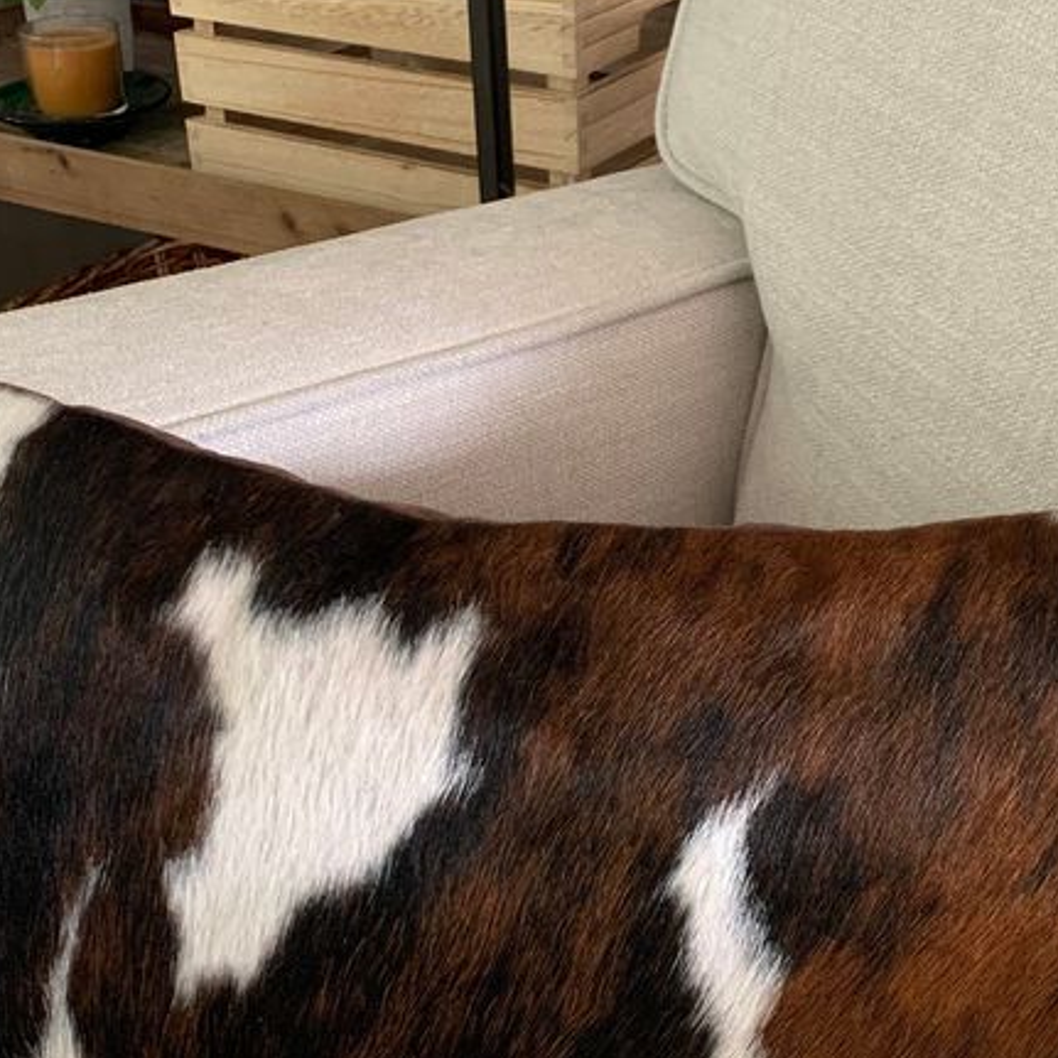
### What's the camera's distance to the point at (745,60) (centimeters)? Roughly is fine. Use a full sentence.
Looking through the camera, the point at (745,60) is about 131cm away.

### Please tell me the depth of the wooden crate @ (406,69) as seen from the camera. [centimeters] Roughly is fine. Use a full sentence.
The wooden crate @ (406,69) has a depth from the camera of 173cm.

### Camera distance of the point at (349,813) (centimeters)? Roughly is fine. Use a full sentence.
The camera is separated from the point at (349,813) by 105cm.

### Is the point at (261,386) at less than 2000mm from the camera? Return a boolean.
true

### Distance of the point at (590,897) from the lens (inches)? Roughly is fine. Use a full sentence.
Along the camera's viewing axis, the point at (590,897) is 41in out.

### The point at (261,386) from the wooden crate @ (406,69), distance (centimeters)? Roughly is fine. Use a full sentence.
The actual distance between the point at (261,386) and the wooden crate @ (406,69) is close to 57cm.

